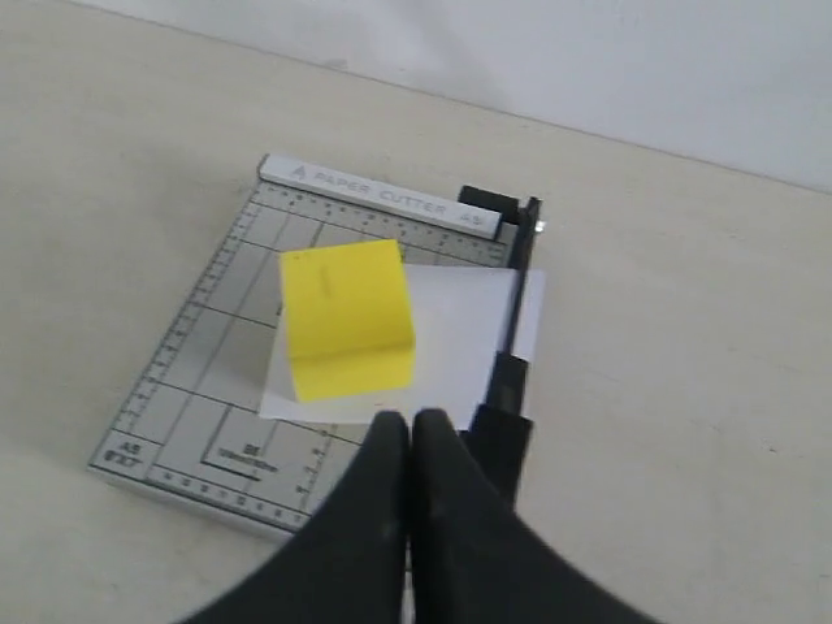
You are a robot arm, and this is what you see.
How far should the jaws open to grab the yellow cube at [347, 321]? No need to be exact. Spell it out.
Fifty-nine millimetres
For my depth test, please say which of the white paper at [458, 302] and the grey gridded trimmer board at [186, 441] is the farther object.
The white paper
